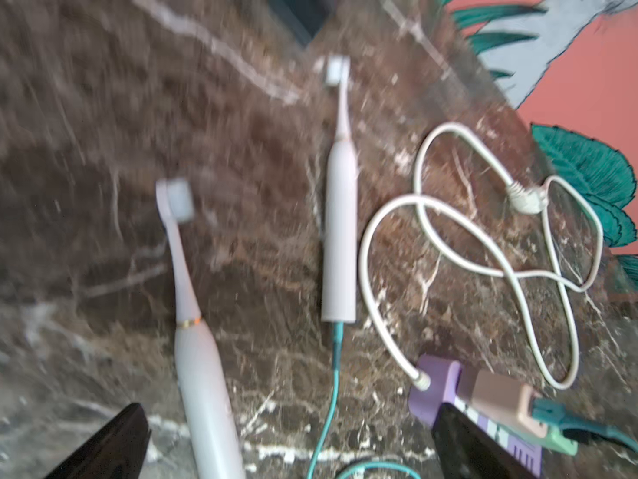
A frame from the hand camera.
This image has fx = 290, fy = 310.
the white toothbrush at <201, 381> along-axis offset from the gripper tips ... 5 cm
the purple power strip at <444, 370> forward offset from the gripper tips along the gripper's pointing direction ... 11 cm
lateral gap from the fingertips to the white toothbrush at <201, 381> ... Left 5 cm
the purple power strip at <444, 370> lateral offset relative to the gripper ... Right 13 cm
